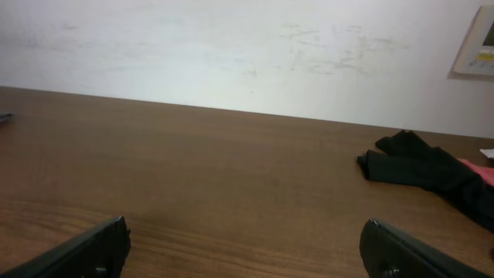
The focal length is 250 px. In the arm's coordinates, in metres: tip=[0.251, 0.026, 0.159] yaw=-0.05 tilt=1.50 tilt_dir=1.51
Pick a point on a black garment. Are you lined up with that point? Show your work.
Black garment: pixel (417, 165)
Spot straight below the gripper: below the picture
Gap right in the picture ≈ 0.293 m
Gap up in the picture ≈ 0.274 m
Picture right, in the arm's axes = (cos(yaw), sin(yaw)) = (cos(-0.05), sin(-0.05)) = (0.999, -0.050)
Picture up, in the arm's axes = (-sin(yaw), cos(yaw)) = (0.050, 0.999)
Move = gap right × picture right + gap up × picture up = 0.293 × (0.999, -0.050) + 0.274 × (0.050, 0.999) = (0.306, 0.259) m
Goal = tip + move = (0.251, 0.026) + (0.306, 0.259) = (0.557, 0.285) m
Length of the move = √(0.306² + 0.259²) = 0.401 m
Lined up (within 0.02 m)? 0.401 ≥ 0.02, so no
